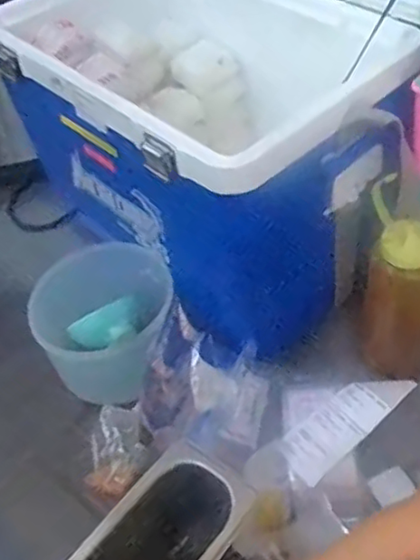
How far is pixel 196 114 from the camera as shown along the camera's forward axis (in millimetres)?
905

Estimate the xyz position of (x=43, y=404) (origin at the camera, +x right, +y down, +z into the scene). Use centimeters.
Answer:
(-19.0, 14.1, 81.6)

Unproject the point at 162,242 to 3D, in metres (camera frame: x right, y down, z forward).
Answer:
(-0.053, -0.045, 0.767)

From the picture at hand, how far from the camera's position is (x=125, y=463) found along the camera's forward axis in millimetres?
731

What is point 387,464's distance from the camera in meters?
0.752

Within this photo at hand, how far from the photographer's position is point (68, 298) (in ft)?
2.656

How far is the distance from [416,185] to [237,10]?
357 mm

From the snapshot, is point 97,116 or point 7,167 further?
point 7,167

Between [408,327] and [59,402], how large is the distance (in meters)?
0.415

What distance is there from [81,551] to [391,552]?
310mm

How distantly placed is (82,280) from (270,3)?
0.425 metres

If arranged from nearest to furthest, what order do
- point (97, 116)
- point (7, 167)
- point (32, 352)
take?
point (97, 116)
point (32, 352)
point (7, 167)

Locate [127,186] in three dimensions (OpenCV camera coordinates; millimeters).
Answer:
(-92, -106, 743)

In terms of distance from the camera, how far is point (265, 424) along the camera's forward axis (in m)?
0.766

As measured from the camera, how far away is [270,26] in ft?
2.759

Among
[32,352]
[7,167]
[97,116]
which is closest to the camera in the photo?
[97,116]

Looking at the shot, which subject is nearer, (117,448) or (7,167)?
(117,448)

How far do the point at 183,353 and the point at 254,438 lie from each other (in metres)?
0.124

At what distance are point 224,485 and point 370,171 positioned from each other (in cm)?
34.7

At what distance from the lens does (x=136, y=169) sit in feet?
2.369

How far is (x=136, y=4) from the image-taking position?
0.888m

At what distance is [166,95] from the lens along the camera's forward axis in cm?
86.7

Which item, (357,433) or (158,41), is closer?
(357,433)
